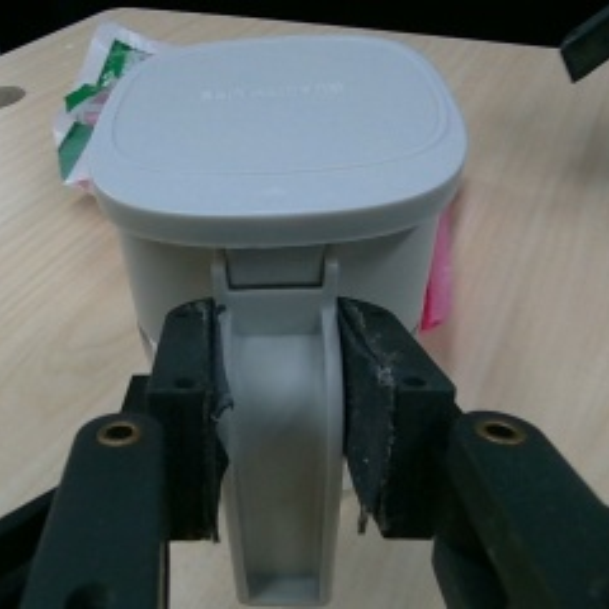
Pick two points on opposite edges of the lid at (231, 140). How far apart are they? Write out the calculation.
True span ≈ 6.5 cm
Endpoints: (92, 140), (465, 140)
Span in the image = 465 - 92 = 373 px
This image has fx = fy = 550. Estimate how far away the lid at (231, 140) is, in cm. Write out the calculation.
Distance from the camera = focal length × true span / span in the image = 550 × 6.5 / 373 = 9.6 cm
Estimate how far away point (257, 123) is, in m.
0.100
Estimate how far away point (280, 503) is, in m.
0.096
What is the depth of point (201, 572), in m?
0.159
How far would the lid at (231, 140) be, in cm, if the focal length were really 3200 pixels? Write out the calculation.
Distance from the camera = focal length × true span / span in the image = 3200 × 6.5 / 373 = 55.8 cm
